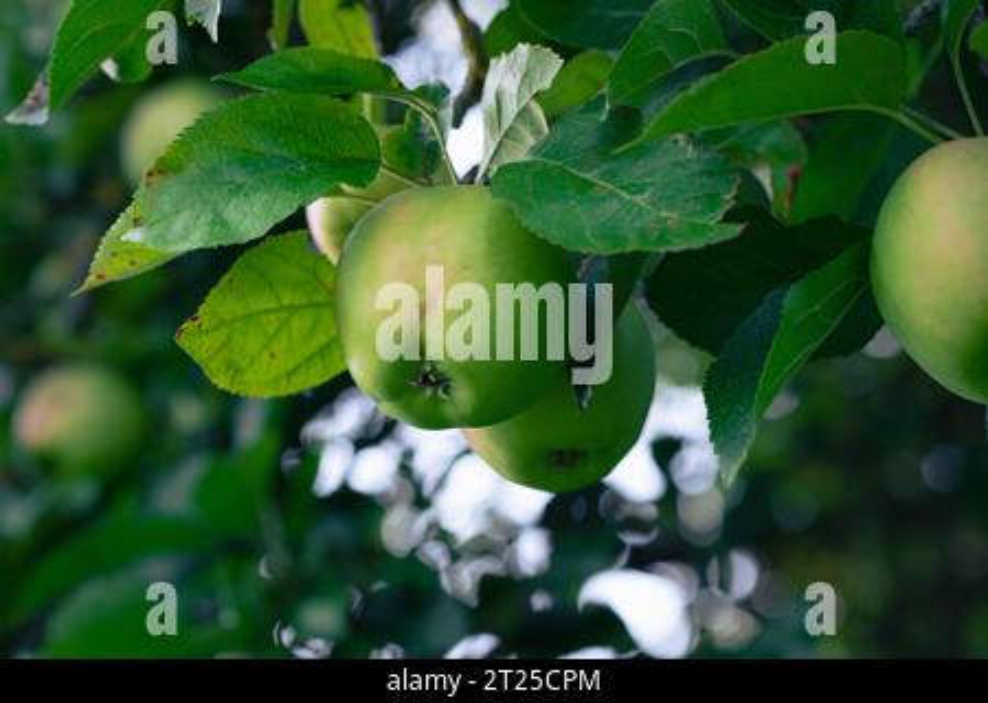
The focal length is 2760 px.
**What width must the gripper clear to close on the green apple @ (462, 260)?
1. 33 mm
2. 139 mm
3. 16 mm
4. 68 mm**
4

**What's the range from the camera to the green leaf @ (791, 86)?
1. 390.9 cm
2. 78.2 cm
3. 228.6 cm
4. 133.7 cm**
2

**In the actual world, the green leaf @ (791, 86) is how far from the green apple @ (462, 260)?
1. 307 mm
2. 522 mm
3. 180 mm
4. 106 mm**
4

